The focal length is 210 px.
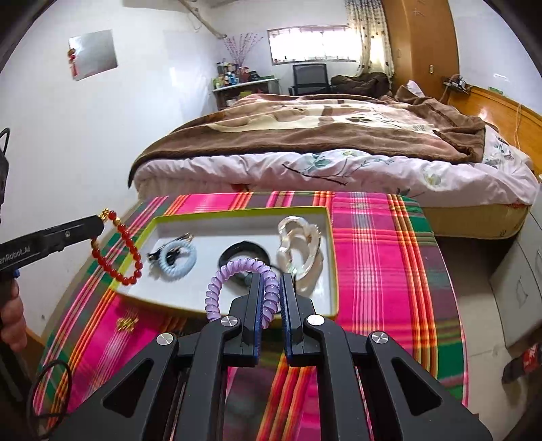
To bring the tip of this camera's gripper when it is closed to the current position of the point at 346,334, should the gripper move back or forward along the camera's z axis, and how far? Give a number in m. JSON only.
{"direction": "back", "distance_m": 0.056}

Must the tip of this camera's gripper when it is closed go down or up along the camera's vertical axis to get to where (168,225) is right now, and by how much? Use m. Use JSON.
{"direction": "up", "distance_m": 0.040}

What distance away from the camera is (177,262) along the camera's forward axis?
275 mm

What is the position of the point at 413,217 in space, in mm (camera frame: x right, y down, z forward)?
(226, -16, 270)

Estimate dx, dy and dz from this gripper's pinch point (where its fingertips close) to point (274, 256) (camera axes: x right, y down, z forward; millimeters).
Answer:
(5, 0, 129)

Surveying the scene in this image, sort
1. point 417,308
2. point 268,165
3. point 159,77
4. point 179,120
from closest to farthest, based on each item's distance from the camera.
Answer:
1. point 417,308
2. point 268,165
3. point 159,77
4. point 179,120

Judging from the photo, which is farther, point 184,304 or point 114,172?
point 114,172

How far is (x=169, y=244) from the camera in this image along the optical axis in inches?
10.73

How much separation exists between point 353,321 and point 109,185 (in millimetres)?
1592

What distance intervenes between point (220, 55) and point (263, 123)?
2.287m

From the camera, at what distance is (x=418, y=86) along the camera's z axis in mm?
1189

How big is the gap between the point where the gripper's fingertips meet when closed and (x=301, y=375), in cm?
10.1

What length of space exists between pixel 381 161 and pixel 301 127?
43.2cm

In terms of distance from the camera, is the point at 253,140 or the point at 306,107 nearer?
the point at 253,140

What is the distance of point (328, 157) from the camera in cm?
58.0

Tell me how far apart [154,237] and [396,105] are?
1819mm

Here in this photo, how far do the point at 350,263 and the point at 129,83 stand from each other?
186.9 centimetres

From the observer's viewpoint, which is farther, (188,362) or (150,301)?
(150,301)

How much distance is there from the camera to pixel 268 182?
621 mm

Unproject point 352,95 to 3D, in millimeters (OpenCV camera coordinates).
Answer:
(735, -1166, 1473)

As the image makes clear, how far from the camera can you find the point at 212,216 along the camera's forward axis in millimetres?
303

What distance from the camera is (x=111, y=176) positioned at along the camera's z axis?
113.4 centimetres

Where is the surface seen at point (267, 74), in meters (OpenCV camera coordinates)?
(-0.033, -2.022, 2.209)

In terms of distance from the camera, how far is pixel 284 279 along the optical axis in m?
0.113

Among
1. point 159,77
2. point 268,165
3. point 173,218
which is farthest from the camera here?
point 159,77

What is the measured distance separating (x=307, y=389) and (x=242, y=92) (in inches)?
109.12

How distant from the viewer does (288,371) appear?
0.155m
